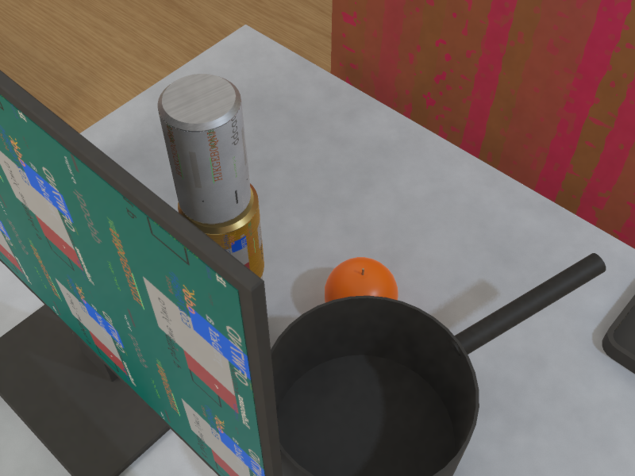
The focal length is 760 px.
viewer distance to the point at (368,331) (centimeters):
79.9
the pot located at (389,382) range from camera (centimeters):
81.7
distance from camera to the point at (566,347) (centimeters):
84.9
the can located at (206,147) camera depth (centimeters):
59.4
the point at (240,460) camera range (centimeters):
55.0
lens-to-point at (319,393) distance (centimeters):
80.9
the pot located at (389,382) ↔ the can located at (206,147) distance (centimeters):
35.9
